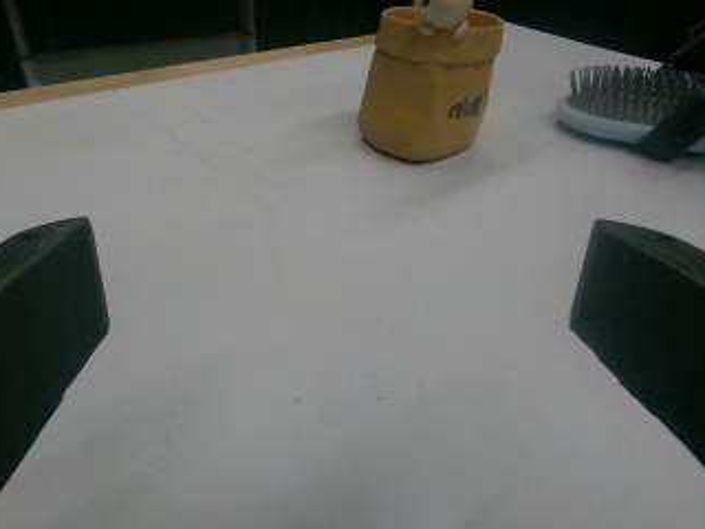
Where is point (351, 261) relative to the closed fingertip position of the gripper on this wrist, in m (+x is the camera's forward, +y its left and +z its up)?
(0.112, -0.003, -0.003)

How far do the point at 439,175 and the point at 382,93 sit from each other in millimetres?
60

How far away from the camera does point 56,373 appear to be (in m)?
0.071

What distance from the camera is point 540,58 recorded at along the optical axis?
0.532 metres

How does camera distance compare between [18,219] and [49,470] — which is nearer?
[49,470]

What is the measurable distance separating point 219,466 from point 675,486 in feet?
0.444

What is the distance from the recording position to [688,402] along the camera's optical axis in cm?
7.1

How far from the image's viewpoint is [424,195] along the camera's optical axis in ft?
0.898

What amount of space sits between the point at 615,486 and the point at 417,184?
0.182 meters

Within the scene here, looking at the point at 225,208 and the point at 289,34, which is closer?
the point at 225,208

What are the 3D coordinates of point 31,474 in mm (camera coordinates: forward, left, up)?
(128, 91, -60)

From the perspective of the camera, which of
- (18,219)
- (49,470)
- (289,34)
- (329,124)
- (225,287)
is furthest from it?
(289,34)

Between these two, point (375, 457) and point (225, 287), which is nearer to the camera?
point (375, 457)

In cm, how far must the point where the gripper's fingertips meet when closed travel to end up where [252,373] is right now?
7.7

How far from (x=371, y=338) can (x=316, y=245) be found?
62mm

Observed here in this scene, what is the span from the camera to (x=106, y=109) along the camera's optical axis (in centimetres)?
33.6

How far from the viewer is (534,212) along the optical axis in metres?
0.270

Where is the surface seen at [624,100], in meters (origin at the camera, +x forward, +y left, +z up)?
(0.365, -0.198, 0.120)

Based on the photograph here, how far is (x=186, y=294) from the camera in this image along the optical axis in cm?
19.2

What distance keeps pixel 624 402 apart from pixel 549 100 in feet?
1.064

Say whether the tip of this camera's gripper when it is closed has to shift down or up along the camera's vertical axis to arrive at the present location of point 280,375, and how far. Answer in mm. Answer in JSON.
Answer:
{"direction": "down", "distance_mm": 43}

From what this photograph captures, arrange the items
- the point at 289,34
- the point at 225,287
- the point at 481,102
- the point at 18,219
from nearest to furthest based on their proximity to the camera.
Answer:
the point at 225,287 → the point at 18,219 → the point at 481,102 → the point at 289,34

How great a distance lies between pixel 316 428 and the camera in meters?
0.150

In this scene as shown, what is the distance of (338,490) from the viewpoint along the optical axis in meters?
0.136

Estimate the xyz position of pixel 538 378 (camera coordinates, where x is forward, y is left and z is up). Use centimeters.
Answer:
(17.7, -6.6, -4.1)

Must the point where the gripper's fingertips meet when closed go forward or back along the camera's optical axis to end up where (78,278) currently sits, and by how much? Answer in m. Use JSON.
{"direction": "back", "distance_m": 0.031}

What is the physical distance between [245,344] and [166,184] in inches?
5.14
